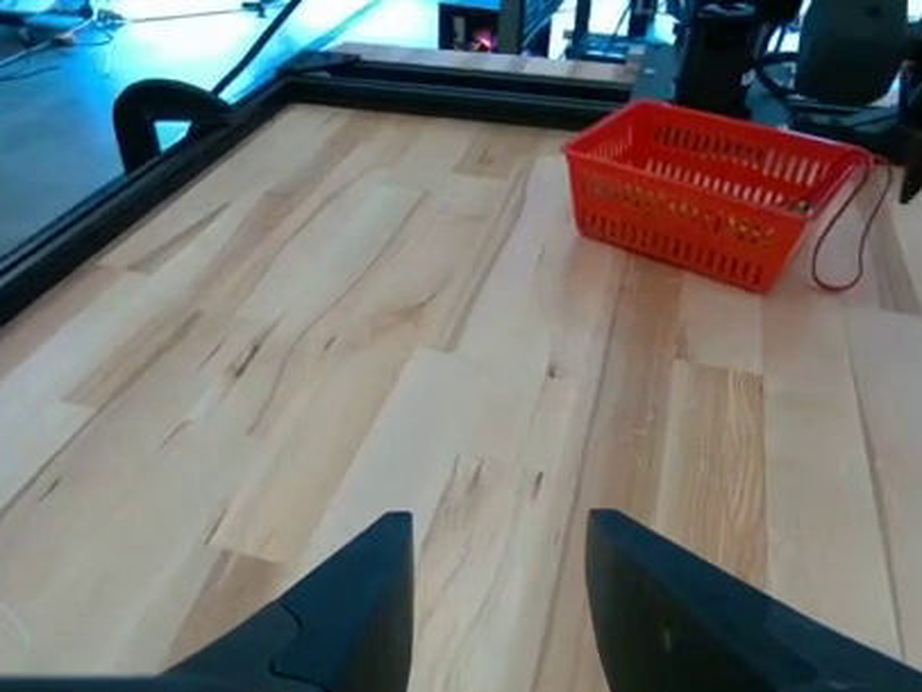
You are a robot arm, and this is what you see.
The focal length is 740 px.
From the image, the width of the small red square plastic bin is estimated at 0.143 m.
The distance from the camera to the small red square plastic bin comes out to 0.392 m.
